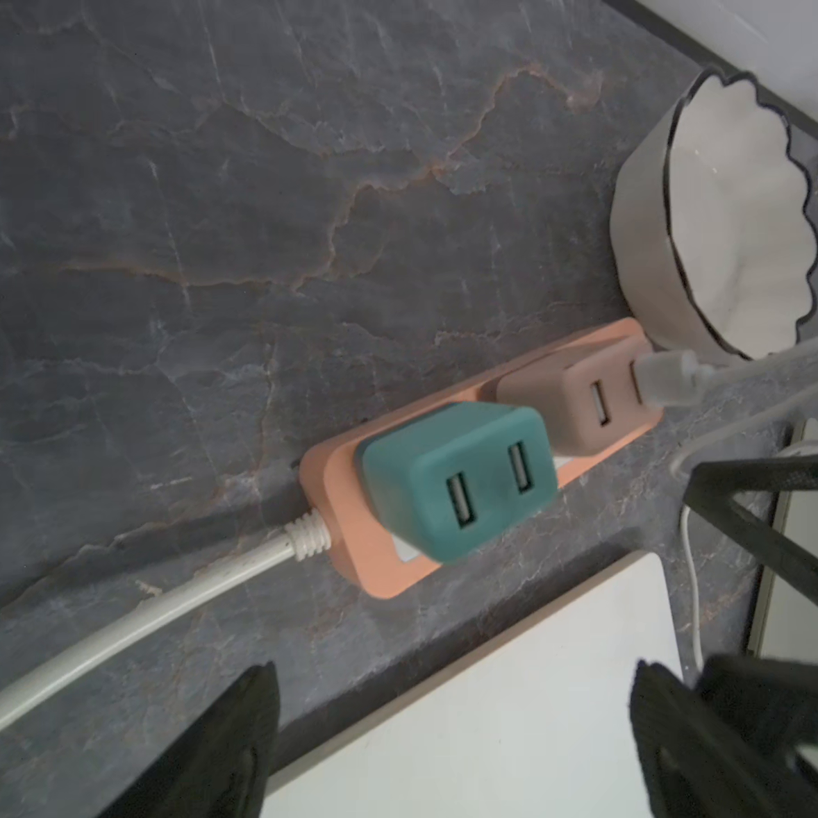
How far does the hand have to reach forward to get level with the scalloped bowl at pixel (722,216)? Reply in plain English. The approach-axis offset between the TCP and the scalloped bowl at pixel (722,216) is 9.7 inches.
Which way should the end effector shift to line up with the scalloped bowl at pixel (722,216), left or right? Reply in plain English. The scalloped bowl at pixel (722,216) lies to the gripper's right.
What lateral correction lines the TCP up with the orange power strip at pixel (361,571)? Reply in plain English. The left/right displacement of the orange power strip at pixel (361,571) relative to the tool tip is 1.1 inches to the left.
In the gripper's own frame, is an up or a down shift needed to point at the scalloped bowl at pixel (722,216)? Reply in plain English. To aim directly at the scalloped bowl at pixel (722,216), the end effector must shift, in its own frame, up.
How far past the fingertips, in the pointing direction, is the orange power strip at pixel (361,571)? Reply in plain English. In the gripper's forward direction, the gap from the tips to the orange power strip at pixel (361,571) measures 1.9 inches.
